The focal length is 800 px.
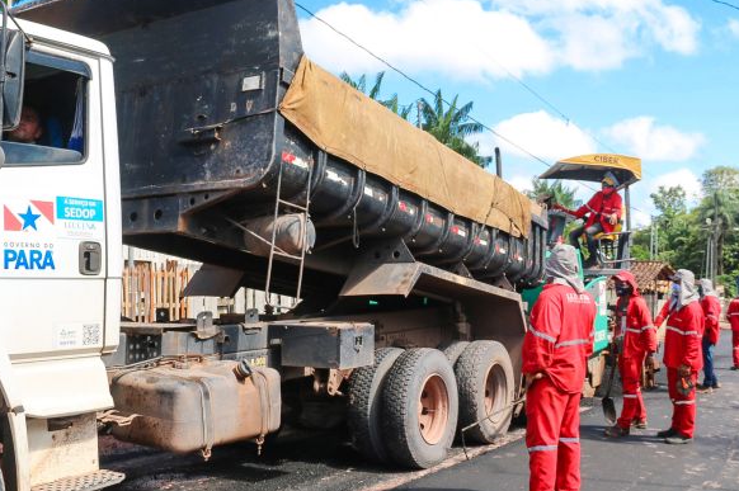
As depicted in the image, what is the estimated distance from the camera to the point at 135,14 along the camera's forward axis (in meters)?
5.56

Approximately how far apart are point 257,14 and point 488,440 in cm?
441

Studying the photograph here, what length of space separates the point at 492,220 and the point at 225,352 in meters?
3.73

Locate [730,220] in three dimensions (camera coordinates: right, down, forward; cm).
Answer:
(2715, -191, 5916)

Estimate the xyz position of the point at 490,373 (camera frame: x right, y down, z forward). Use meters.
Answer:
(1.19, 1.26, 7.78)

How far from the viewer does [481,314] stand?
8.40 m

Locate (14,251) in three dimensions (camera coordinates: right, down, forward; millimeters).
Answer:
(-1642, 31, 3758)

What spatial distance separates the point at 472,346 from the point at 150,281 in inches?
132

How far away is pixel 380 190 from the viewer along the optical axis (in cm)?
623

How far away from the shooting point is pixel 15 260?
3769 mm

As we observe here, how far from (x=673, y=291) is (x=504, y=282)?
185cm

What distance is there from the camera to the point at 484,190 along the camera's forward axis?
791 cm

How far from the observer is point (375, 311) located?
284 inches

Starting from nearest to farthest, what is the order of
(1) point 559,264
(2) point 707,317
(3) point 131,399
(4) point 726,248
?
1. (3) point 131,399
2. (1) point 559,264
3. (2) point 707,317
4. (4) point 726,248

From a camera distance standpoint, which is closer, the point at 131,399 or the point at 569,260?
the point at 131,399

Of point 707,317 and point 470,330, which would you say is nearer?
point 470,330

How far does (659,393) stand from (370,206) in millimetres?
7480

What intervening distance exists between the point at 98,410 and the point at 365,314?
328cm

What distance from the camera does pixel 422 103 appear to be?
30.5 m

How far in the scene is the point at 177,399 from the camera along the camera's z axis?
4.33 meters

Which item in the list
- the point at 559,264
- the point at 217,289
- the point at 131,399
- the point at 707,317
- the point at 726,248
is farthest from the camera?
the point at 726,248

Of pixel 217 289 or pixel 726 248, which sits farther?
pixel 726 248

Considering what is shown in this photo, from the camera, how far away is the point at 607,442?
25.3ft
